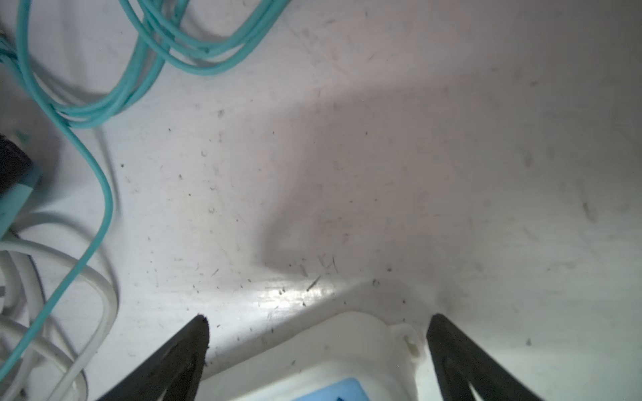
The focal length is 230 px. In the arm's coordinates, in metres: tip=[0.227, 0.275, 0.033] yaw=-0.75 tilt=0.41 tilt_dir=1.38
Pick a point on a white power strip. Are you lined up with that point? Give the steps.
White power strip: at (347, 350)
Going straight down, the gripper lands at: (327, 294)
Gap right in the image ≈ 0.013 m
Gap up in the image ≈ -0.008 m
Image right, in the arm's axes = (cos(yaw), sin(yaw)) = (cos(-0.75), sin(-0.75)) = (0.732, -0.682)
Image up, in the arm's axes = (-sin(yaw), cos(yaw)) = (0.682, 0.732)
Move = gap right × image right + gap up × image up = 0.013 × (0.732, -0.682) + (-0.008) × (0.682, 0.732) = (0.004, -0.015) m
Target = tip + move = (0.227, 0.275) + (0.004, -0.015) = (0.231, 0.260) m
Length of the move = √(0.004² + (-0.015)²) = 0.016 m
Lined up (within 0.02 m)? 0.016 < 0.02, so yes
